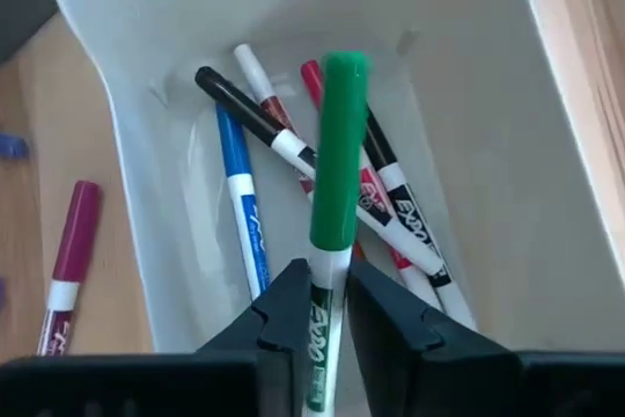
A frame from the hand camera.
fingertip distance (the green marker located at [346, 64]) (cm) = 5.7
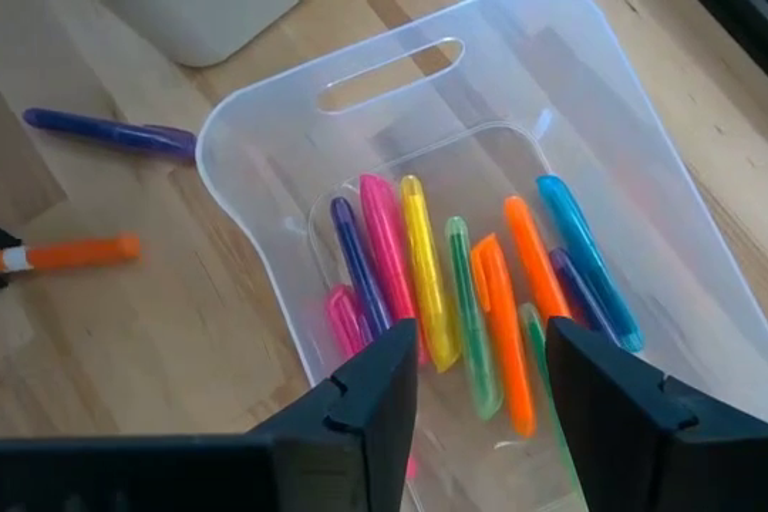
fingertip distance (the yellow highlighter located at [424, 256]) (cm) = 9.9
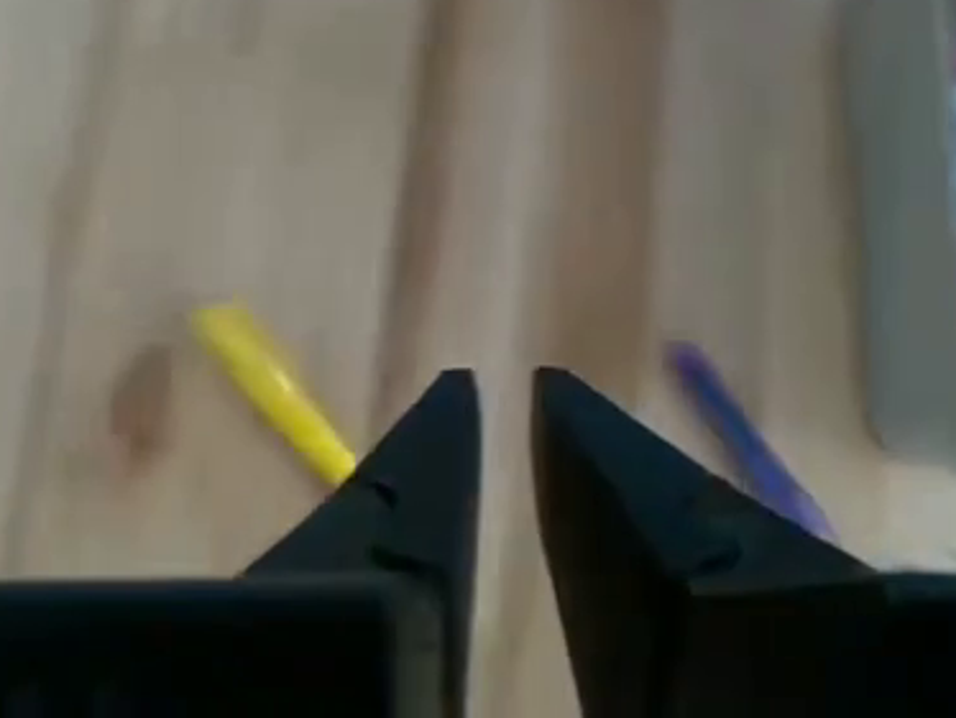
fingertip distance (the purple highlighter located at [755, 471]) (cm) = 18.4
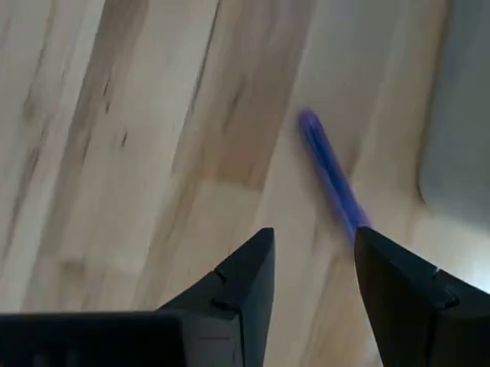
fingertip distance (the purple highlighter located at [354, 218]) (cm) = 6.3
